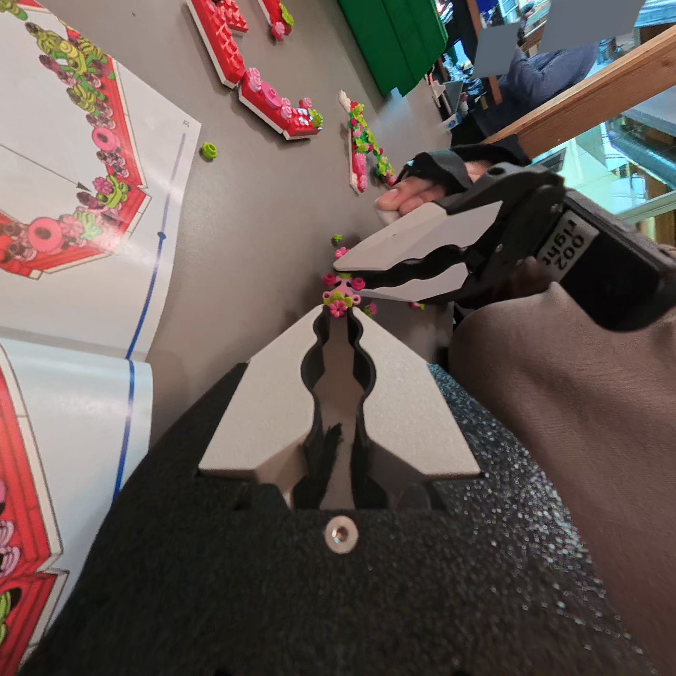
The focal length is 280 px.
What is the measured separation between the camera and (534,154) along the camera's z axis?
4.908 ft

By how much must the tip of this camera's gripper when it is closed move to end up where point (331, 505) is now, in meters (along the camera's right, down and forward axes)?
(-0.004, 0.108, 0.006)

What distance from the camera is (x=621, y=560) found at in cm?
18.0

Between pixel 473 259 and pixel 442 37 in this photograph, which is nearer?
pixel 473 259

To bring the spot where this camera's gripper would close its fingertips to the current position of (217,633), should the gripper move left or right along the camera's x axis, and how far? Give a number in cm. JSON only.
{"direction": "left", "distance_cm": 1.7}

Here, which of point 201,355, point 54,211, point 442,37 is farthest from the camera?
point 442,37

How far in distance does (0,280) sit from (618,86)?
2076 millimetres

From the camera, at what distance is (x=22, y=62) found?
3.74 inches

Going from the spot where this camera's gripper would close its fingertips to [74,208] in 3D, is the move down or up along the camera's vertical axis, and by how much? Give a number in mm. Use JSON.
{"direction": "up", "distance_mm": 27}

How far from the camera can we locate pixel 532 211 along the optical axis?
0.176 metres

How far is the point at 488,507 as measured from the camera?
2.26 inches

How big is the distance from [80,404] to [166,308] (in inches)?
1.93

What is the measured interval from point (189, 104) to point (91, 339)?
0.137 m

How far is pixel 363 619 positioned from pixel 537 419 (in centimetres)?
25.3

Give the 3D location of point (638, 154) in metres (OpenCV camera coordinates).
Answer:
(3.977, -2.437, 3.758)

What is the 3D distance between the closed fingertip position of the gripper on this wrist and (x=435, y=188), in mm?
98

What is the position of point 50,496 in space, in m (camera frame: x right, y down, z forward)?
(-0.066, 0.036, 0.065)

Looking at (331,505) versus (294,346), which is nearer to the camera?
(294,346)

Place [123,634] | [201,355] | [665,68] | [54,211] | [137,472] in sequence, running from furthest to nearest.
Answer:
[665,68], [201,355], [54,211], [137,472], [123,634]

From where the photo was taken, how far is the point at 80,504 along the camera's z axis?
6.8cm

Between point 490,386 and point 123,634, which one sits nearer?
point 123,634

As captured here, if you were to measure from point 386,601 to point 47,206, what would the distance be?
0.435 ft

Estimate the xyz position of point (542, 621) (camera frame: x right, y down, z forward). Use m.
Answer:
(0.029, 0.041, 0.041)

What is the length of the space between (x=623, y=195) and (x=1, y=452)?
5.814 m

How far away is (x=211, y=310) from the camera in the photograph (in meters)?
0.130

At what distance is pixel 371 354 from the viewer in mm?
100

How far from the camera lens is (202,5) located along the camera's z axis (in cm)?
16.1
